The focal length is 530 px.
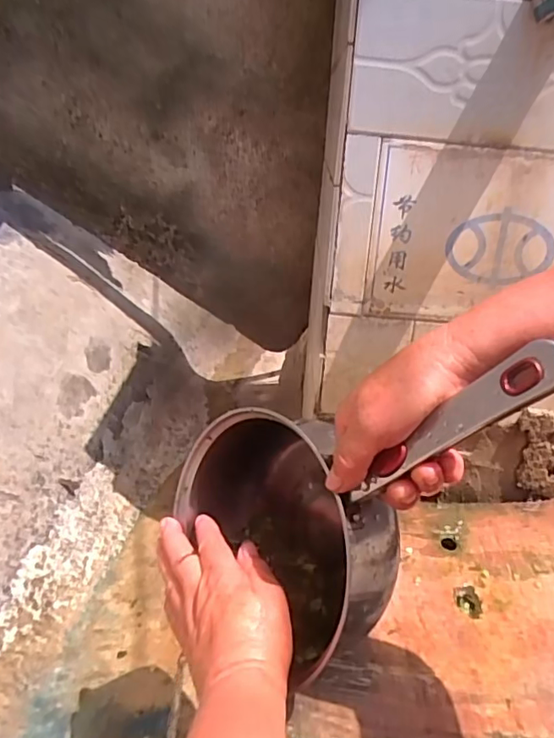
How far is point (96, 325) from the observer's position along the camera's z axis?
1106mm

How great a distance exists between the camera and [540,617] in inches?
22.04

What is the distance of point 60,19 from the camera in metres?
0.930

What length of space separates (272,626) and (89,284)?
39.04 inches

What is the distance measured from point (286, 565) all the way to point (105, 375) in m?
0.718

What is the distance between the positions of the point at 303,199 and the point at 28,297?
1.801ft

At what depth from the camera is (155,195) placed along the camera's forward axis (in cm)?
111.0

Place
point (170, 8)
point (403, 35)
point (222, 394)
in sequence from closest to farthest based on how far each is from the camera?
point (403, 35), point (170, 8), point (222, 394)

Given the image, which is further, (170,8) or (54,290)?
(54,290)

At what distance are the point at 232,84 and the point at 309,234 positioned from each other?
0.320 metres

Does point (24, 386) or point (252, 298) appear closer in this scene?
point (24, 386)

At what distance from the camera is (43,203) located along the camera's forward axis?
3.823 feet

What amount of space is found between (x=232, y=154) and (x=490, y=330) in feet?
2.764

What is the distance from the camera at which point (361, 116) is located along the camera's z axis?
20.24 inches

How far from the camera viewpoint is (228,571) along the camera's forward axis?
1.239ft

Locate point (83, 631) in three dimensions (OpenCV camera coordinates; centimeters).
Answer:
(-24.1, 32.9, 74.4)

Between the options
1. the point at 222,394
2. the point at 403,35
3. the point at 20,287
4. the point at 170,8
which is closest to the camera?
the point at 403,35

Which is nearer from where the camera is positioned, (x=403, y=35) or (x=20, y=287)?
(x=403, y=35)

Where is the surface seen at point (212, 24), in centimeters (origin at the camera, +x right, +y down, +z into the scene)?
(-11.0, -59.4, 89.0)

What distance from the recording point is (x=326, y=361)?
65.1 centimetres

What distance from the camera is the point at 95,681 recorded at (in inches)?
26.97

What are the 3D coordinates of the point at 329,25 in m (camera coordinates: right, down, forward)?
(0.089, -0.588, 0.862)

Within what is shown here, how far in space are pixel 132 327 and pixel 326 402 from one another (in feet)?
2.116
